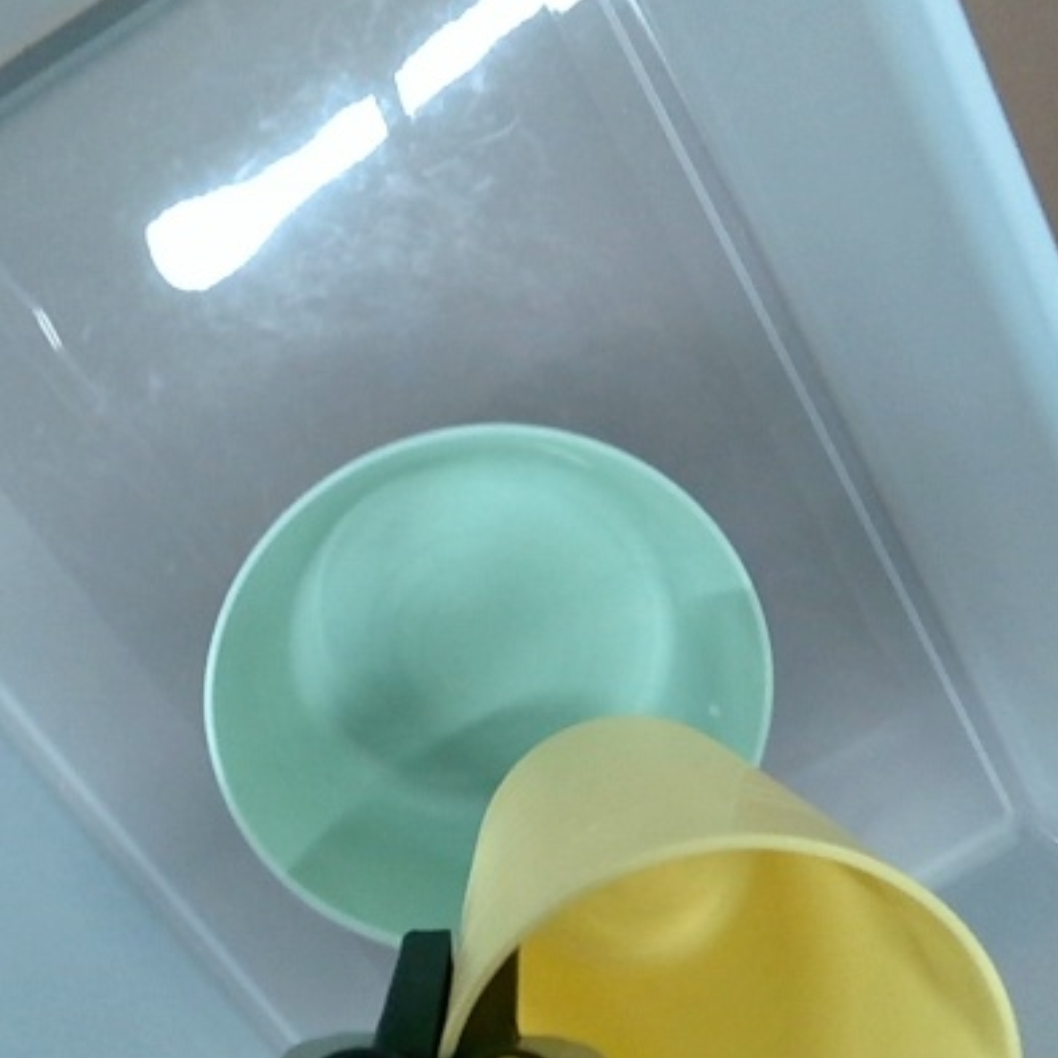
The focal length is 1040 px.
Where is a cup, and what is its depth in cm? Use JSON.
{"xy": [729, 992], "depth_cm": 20.2}
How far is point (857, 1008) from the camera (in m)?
0.174
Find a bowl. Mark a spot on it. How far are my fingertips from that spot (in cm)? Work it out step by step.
Where the fingertips would meet: at (458, 993), depth ≈ 16.4 cm
Bowl: at (463, 656), depth ≈ 26.4 cm
Ahead = object depth − fingertip depth = 26.4 − 16.4 = 10.0 cm
Right of the fingertips ≈ -0.5 cm
Down from the fingertips ≈ -4.8 cm
Total distance = √(ahead² + right² + down²) = √(10.0² + (-0.5)² + (-4.8)²) = 11.1 cm
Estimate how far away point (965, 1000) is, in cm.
14.9
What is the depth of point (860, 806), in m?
0.287
